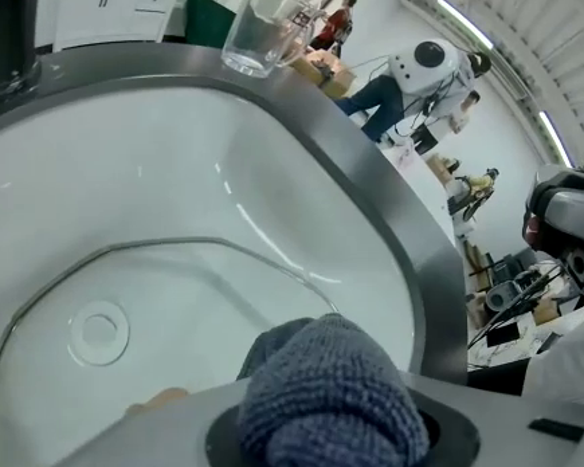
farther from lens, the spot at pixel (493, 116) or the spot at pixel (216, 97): the spot at pixel (493, 116)
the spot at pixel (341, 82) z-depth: 2.43 m
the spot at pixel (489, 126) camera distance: 2.65 m
